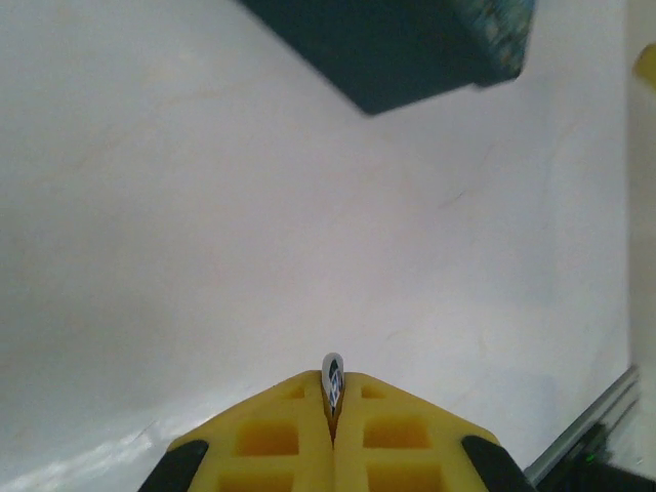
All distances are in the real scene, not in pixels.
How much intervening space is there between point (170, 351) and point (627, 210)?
0.655 m

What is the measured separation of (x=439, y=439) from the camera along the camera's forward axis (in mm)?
63

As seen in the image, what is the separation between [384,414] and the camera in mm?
71

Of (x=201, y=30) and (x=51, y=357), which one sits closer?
(x=51, y=357)

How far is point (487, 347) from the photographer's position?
0.291 m

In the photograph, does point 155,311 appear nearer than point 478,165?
Yes

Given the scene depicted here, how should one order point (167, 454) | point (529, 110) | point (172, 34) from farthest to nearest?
point (529, 110) > point (172, 34) > point (167, 454)

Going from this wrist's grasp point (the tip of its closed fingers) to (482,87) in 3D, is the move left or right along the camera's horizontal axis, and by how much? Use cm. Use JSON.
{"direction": "right", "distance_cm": 6.0}

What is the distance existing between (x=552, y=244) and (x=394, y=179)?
238 millimetres

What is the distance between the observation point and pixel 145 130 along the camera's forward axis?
0.134m

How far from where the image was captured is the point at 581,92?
437 mm

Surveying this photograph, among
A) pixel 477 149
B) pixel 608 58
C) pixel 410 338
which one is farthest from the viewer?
pixel 608 58

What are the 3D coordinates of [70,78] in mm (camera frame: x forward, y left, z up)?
(119, 77, 50)

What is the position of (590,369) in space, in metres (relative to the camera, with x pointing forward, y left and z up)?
(0.454, -0.298, -0.141)

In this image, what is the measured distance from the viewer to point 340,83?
18.6 cm

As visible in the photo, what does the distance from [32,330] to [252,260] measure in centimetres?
7.5

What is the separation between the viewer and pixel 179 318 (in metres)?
0.142

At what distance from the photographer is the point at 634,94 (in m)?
0.605

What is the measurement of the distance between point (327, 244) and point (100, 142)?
10.0cm

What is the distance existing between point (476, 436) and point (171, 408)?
0.369ft

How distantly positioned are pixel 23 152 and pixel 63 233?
0.025 m

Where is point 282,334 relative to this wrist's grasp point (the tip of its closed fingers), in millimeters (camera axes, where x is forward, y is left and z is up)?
(78, 21, -3)

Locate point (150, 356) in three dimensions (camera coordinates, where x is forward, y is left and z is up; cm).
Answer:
(13.5, 6.0, -3.7)

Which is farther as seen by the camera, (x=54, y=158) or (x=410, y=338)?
(x=410, y=338)

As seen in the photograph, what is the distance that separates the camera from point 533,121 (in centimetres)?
35.0

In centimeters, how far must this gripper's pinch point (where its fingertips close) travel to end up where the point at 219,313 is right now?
7.3

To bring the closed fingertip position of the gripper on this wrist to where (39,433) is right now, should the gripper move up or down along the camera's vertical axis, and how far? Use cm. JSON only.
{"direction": "down", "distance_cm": 1.9}
